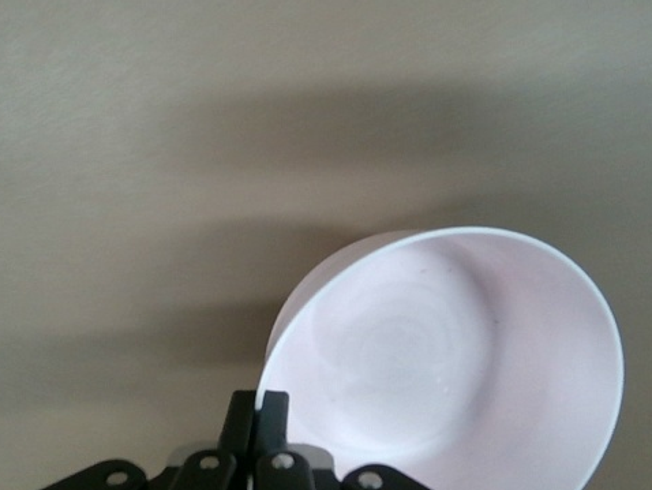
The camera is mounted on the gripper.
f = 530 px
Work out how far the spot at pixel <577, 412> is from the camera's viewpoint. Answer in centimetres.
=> 17.4 cm
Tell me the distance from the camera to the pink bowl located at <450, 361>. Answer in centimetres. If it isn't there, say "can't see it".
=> 20.4 cm
